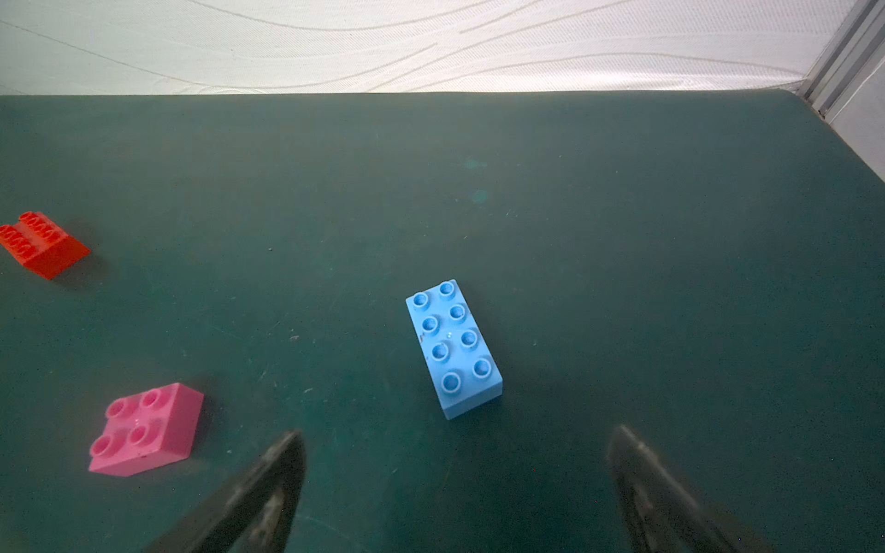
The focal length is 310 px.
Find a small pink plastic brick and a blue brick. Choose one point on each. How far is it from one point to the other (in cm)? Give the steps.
Small pink plastic brick: pixel (145, 440), depth: about 15.2 cm
Blue brick: pixel (465, 375), depth: about 15.5 cm
Difference across the image: about 16.0 cm
Depth difference = 15.5 - 15.2 = 0.3 cm
Total distance = sqrt(difference across the image^2 + depth difference^2) = sqrt(16.0^2 + 0.3^2) = 16.0 cm
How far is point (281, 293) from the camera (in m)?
0.22
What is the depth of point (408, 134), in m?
0.34
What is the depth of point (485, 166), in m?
0.29
